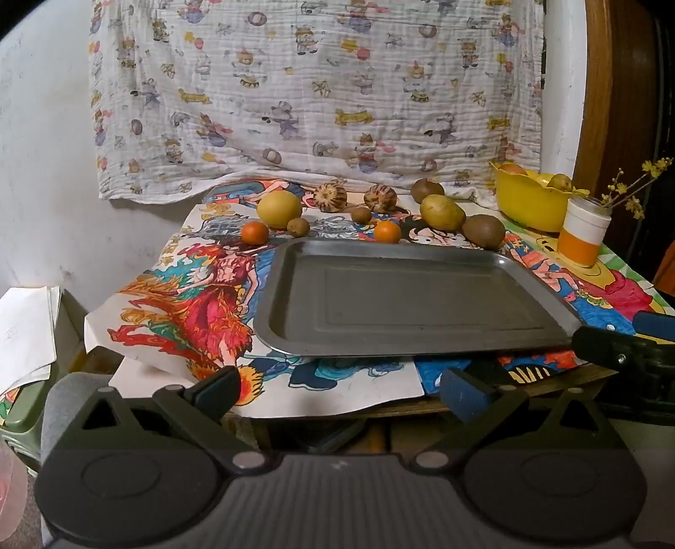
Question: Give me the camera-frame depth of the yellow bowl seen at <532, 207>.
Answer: About 47 cm

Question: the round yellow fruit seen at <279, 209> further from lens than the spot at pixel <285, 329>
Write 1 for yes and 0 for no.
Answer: 1

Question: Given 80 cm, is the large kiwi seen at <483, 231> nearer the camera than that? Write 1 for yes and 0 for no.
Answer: 1

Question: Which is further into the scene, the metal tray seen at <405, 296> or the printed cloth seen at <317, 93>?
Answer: The printed cloth

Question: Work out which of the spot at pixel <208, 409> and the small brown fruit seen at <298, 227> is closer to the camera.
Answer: The spot at pixel <208, 409>

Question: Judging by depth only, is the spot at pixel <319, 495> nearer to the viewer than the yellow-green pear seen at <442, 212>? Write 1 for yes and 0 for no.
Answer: 1

